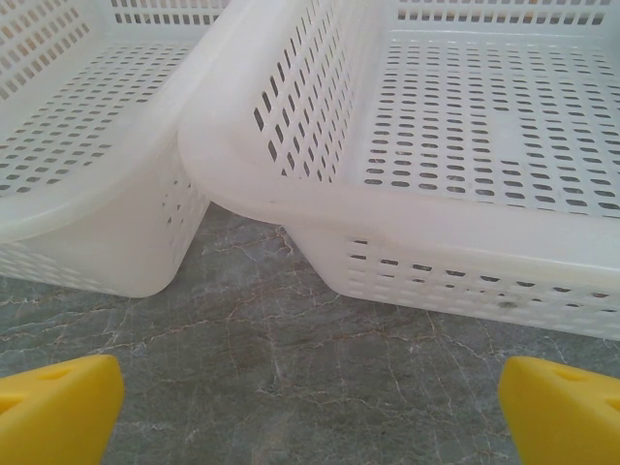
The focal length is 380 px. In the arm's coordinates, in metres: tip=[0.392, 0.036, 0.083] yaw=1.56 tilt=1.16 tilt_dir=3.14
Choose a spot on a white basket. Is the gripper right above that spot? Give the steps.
White basket: pixel (72, 220)
Spot straight below the gripper: (317, 441)
Offset right in the picture ≈ -0.057 m
Offset up in the picture ≈ 0.028 m
Picture right, in the arm's axes = (cos(yaw), sin(yaw)) = (cos(1.56), sin(1.56)) = (0.011, 1.000)
Picture up, in the arm's axes = (-sin(yaw), cos(yaw)) = (-1.000, 0.011)
Move = offset right × picture right + offset up × picture up = -0.057 × (0.011, 1.000) + 0.028 × (-1.000, 0.011) = (-0.029, -0.057) m
Goal = tip + move = (0.392, 0.036) + (-0.029, -0.057) = (0.363, -0.021) m
Length of the move = √((-0.029)² + (-0.057)²) = 0.064 m
Lined up (within 0.02 m)? 0.064 ≥ 0.02, so no
